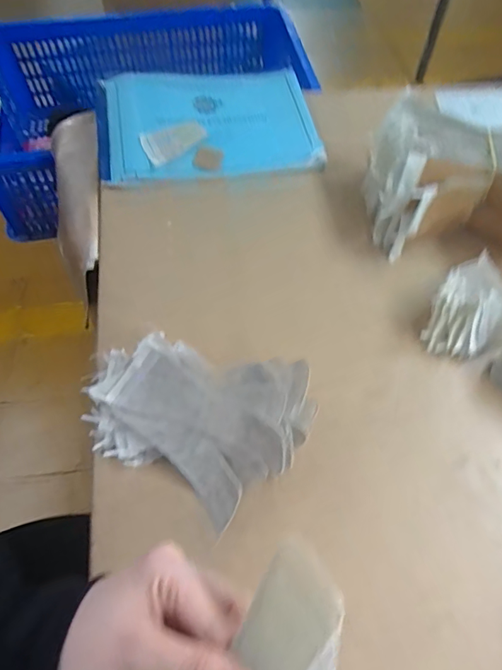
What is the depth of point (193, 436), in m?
0.40
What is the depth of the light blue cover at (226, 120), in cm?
67.1
